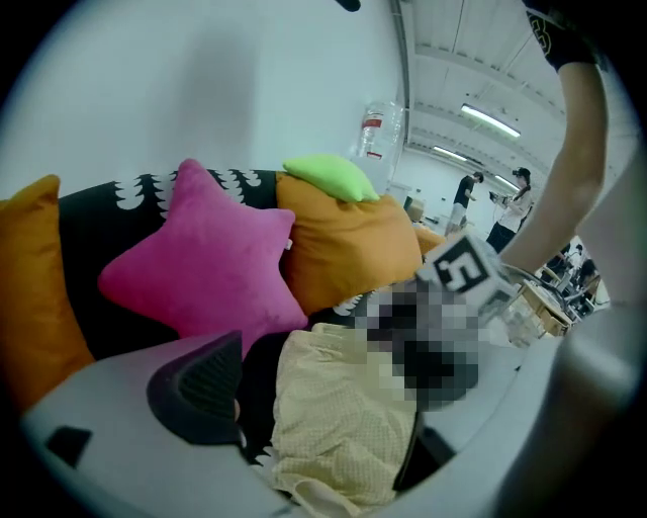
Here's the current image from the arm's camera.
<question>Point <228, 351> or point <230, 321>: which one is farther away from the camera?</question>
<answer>point <230, 321></answer>
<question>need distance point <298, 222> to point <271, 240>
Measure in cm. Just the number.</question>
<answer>12.7</answer>
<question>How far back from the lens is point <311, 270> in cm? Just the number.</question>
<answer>33.2</answer>
